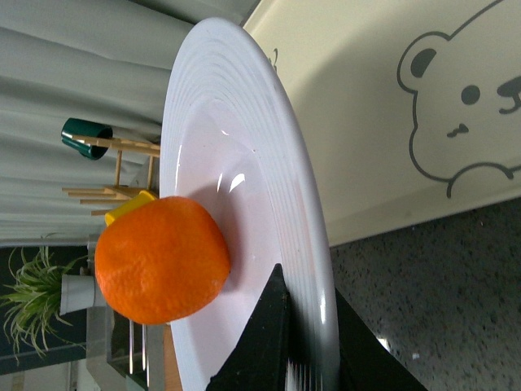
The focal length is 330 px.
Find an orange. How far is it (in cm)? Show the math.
Position in the image: (161, 258)
Edge pixels: (101, 290), (220, 234)
Size in pixels = sqrt((220 - 101)**2 + (290 - 234)**2) = 132 px
Actual size ~ 6.3 cm
Depth = focal length * actual size / size in pixels = 330 * 6.3 / 132 = 15.8 cm
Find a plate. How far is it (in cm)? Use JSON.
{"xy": [234, 154], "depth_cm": 16.5}
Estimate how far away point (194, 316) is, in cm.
20.1
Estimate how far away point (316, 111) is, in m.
0.270
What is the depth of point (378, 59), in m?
0.217
